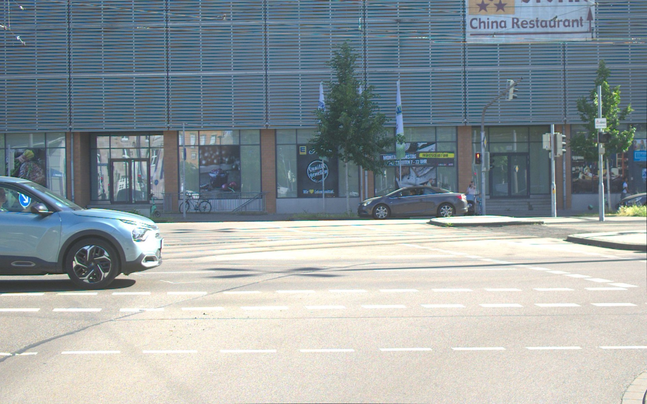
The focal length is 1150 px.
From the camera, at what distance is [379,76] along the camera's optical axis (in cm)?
6241

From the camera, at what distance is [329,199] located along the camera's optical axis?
63161mm

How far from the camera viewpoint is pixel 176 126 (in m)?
62.8

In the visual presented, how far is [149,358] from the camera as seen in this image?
9772 millimetres

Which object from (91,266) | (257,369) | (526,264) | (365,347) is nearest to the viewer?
(257,369)

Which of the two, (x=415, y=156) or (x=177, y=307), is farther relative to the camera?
(x=415, y=156)

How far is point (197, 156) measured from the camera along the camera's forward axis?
56.0 meters

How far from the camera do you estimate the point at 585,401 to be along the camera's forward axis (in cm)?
817

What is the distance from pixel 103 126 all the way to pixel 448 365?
181 ft

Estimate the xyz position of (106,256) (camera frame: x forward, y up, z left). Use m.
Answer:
(15.30, -0.77, 2.85)

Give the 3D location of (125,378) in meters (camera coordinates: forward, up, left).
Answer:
(8.87, -1.38, 1.50)

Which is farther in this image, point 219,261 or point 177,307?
point 219,261

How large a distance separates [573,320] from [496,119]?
50.4 meters

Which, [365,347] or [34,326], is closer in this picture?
[365,347]

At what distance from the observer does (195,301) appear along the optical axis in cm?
1425

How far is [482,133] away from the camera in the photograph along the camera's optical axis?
206 ft

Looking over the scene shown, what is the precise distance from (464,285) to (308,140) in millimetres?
47462

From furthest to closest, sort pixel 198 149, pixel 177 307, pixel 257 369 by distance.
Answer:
pixel 198 149 → pixel 177 307 → pixel 257 369

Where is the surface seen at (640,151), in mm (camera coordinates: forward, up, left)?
(62469, 2483, -17271)

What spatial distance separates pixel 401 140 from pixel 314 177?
9573 millimetres

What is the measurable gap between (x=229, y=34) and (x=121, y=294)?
4902 centimetres

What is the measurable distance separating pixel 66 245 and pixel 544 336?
266 inches

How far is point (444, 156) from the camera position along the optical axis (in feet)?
206
